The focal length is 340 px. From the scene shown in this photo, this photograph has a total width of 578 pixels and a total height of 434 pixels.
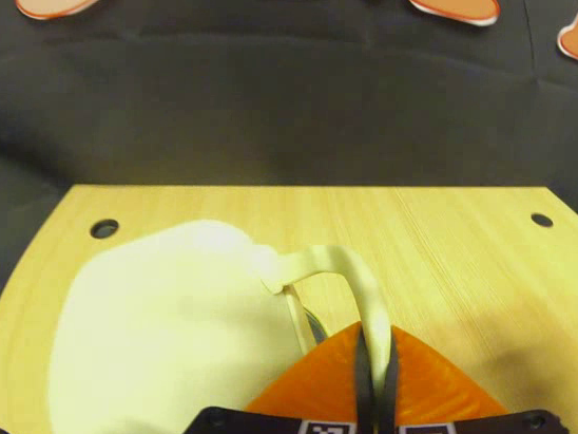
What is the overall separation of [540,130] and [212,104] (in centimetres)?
64.7

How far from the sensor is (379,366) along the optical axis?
0.11 m

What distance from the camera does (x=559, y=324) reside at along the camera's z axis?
377 mm

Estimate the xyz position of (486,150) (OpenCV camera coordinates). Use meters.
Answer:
(0.393, -0.151, 0.580)

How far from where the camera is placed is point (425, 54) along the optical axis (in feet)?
1.48

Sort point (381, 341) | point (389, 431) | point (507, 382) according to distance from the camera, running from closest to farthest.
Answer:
point (389, 431)
point (381, 341)
point (507, 382)

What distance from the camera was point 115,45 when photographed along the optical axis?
43.7 centimetres

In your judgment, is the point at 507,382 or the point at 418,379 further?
the point at 507,382

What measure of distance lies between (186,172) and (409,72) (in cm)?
46.0

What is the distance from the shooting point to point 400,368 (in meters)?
0.10

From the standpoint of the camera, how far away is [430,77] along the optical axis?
0.48 meters

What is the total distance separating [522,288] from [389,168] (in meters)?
0.36

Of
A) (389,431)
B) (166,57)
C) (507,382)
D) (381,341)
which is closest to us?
(389,431)

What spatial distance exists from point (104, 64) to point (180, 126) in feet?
0.64

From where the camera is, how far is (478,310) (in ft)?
1.38

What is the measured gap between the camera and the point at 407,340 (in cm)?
12.1

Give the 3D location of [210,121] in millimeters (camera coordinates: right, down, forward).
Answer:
(-143, -180, 555)

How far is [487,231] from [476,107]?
274 millimetres

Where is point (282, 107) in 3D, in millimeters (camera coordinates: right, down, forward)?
(-18, -204, 536)

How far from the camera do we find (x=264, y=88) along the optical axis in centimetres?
50.8

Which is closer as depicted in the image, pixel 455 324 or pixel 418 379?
pixel 418 379

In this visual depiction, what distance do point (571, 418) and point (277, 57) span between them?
2.394 feet
